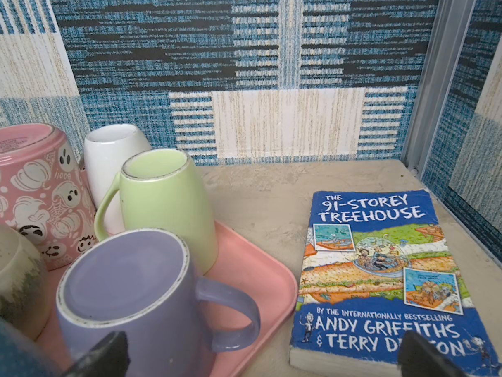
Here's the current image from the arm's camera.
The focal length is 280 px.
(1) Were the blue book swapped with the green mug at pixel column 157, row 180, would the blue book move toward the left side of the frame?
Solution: Yes.
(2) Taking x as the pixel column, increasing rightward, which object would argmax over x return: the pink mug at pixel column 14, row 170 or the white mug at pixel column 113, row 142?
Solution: The white mug.
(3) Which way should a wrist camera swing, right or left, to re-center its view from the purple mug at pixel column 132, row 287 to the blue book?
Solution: Right.
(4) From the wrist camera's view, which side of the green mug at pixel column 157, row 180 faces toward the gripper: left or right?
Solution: Right.
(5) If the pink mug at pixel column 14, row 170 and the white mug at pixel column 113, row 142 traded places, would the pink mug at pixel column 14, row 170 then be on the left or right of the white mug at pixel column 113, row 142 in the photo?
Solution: Right.
